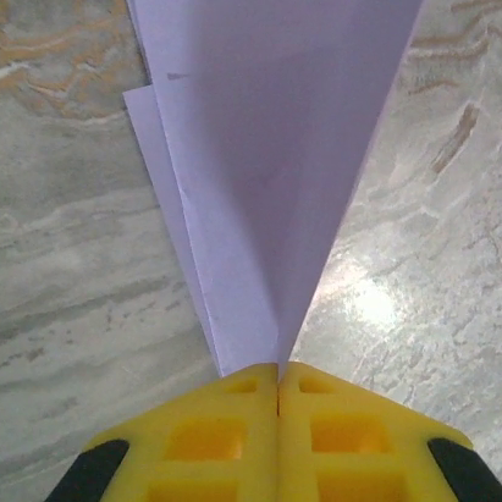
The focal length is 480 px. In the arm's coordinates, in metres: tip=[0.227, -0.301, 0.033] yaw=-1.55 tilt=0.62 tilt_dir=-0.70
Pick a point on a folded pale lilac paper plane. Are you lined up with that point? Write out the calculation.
Folded pale lilac paper plane: pixel (275, 100)
Where the gripper would land if lowered vertically: (238, 362)
Offset right in the picture: about 0.008 m
Offset up in the picture: about 0.061 m
Picture right, in the arm's axes = (cos(yaw), sin(yaw)) = (cos(-1.55), sin(-1.55)) = (0.021, -1.000)
Picture up, in the arm's axes = (-sin(yaw), cos(yaw)) = (1.000, 0.021)
Move = offset right * picture right + offset up * picture up = 0.008 * (0.021, -1.000) + 0.061 * (1.000, 0.021) = (0.061, -0.007) m
Goal = tip + move = (0.227, -0.301) + (0.061, -0.007) = (0.288, -0.308) m
Length of the move = sqrt(0.061^2 + (-0.007)^2) = 0.061 m
Lined up (within 0.02 m)? 0.061 >= 0.02, so no
